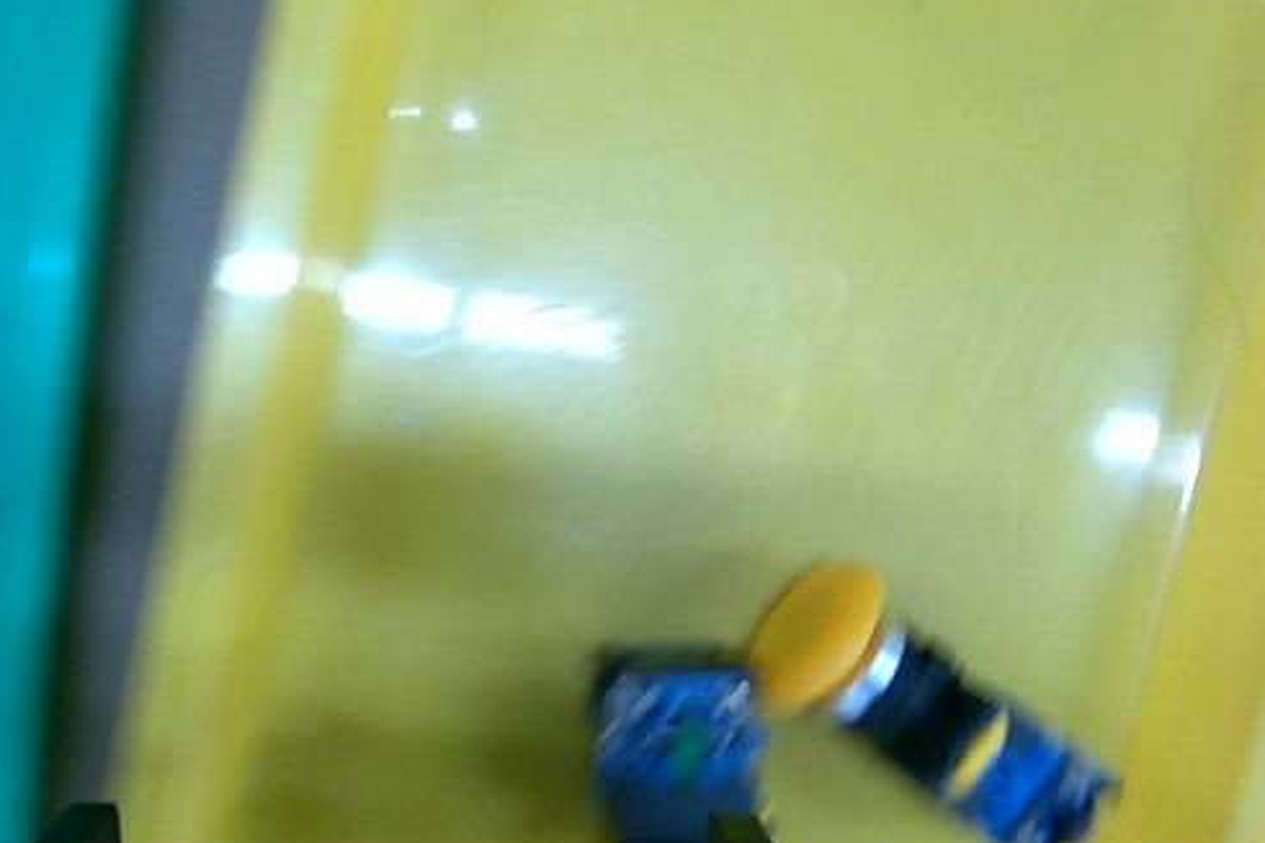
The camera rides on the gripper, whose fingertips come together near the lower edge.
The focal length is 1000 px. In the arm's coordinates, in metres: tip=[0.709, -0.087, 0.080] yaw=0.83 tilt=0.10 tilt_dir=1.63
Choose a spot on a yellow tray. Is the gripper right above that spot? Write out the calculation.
Yellow tray: at (689, 189)
Going straight down, the gripper lands at: (418, 703)
Gap right in the picture: about 0.066 m
Gap up in the picture: about 0.123 m
Picture right, in the arm's axes = (cos(yaw), sin(yaw)) = (cos(0.83), sin(0.83)) = (0.675, 0.738)
Picture up, in the arm's axes = (-sin(yaw), cos(yaw)) = (-0.738, 0.675)
Move = gap right * picture right + gap up * picture up = 0.066 * (0.675, 0.738) + 0.123 * (-0.738, 0.675) = (-0.046, 0.132) m
Target = tip + move = (0.709, -0.087) + (-0.046, 0.132) = (0.663, 0.045) m
Length of the move = sqrt((-0.046)^2 + 0.132^2) = 0.140 m
Lined up (within 0.02 m)? 0.140 >= 0.02, so no
